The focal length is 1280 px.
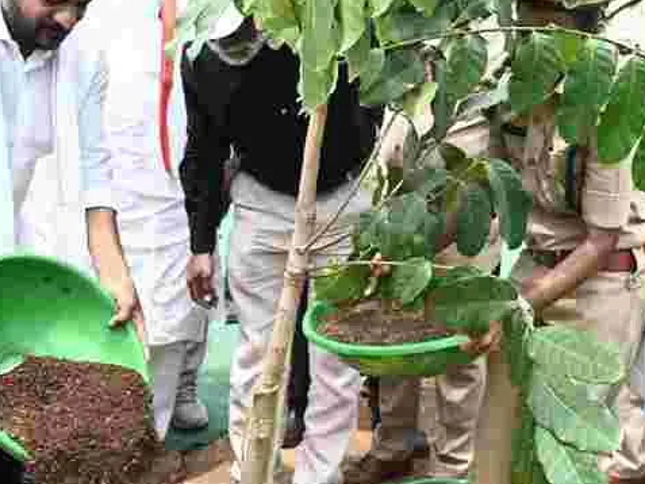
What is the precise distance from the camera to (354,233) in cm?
202

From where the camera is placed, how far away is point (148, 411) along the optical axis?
7.73ft

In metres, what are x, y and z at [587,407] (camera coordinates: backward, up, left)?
(-1.63, -0.21, -0.34)

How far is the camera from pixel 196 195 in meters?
2.94

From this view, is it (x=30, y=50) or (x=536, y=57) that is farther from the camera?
(x=30, y=50)

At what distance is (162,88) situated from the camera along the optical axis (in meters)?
2.72

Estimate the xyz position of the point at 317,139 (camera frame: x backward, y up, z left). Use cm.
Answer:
(-174, 14, 1)

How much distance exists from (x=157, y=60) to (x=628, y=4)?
3.64ft

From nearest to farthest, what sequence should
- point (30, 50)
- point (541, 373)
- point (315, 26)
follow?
1. point (315, 26)
2. point (541, 373)
3. point (30, 50)

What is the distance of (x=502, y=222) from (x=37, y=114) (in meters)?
0.96

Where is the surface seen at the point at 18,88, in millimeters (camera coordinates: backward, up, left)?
(-2487, 290, 578)

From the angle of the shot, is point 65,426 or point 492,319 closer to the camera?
point 492,319

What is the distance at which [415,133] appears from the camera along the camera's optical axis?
2.12 m

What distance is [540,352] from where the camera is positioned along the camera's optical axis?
1691 mm

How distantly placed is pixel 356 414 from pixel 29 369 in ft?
3.25

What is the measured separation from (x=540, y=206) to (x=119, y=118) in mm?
884

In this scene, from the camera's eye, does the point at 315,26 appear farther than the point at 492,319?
No

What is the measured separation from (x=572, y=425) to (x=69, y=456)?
39.5 inches

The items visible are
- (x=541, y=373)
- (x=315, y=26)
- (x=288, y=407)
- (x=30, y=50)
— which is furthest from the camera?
(x=288, y=407)

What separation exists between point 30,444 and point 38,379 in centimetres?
12

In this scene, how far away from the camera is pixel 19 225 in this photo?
246 centimetres

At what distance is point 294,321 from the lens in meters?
1.80

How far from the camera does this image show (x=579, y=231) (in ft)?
8.60
